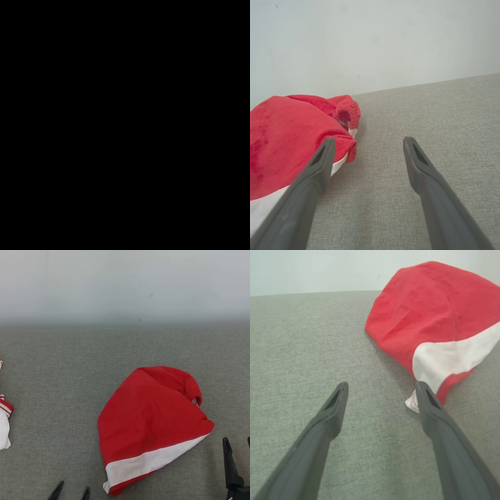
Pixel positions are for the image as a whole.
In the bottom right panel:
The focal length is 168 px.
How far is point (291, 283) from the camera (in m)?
0.511
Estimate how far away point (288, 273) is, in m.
0.491
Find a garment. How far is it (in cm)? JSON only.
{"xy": [435, 309], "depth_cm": 19.3}
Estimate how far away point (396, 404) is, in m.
0.168
